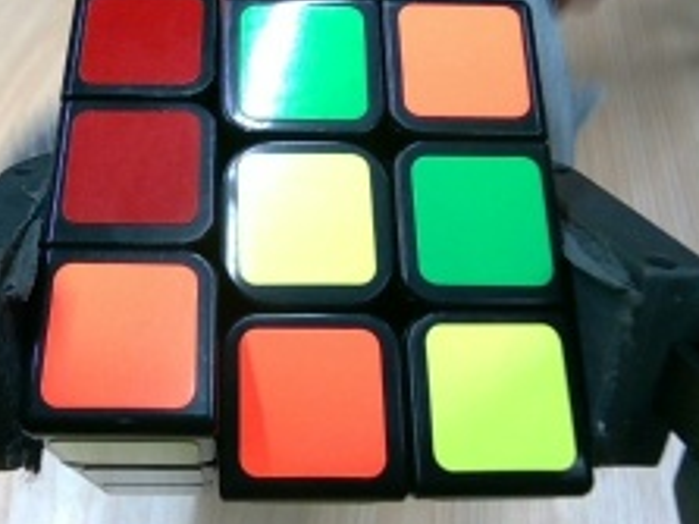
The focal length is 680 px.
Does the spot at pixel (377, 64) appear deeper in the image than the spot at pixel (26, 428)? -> Yes
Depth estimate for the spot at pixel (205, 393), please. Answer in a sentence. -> It's 7.6 cm away.
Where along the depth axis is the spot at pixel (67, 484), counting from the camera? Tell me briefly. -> 21.9 cm.
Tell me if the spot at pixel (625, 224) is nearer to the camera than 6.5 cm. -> No
